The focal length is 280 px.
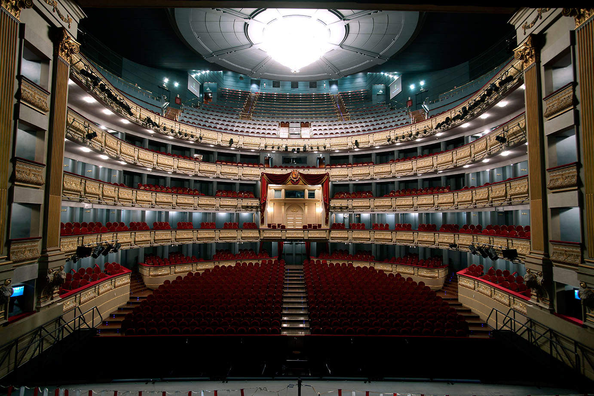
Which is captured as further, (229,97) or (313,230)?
(229,97)

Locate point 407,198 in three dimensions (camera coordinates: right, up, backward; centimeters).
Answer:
(708, 0, -1805)

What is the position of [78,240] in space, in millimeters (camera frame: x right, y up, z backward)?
(-7412, -1431, -9555)

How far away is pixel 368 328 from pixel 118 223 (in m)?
12.6

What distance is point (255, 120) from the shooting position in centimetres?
2759

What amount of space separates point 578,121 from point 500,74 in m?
5.56

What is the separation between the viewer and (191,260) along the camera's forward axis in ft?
58.1

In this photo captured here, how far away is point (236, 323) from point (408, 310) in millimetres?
5631

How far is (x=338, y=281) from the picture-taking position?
41.8 ft

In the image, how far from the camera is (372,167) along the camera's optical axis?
69.0 ft

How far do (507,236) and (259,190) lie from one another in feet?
53.3

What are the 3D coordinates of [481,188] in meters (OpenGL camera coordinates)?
(8.08, 0.39, -12.30)

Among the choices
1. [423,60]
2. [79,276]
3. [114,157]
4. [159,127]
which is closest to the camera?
[79,276]

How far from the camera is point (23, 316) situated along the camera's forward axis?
661 centimetres

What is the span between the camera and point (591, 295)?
5816 millimetres

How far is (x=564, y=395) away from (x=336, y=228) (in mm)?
15567

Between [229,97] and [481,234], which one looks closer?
[481,234]

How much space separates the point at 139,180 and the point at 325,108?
62.5 feet

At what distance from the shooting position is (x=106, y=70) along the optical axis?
17688 millimetres

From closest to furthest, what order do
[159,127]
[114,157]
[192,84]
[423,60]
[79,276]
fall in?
[79,276]
[114,157]
[159,127]
[423,60]
[192,84]

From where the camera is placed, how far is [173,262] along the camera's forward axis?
16.4 meters

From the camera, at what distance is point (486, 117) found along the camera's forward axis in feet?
45.1

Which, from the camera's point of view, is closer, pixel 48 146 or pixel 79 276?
pixel 48 146
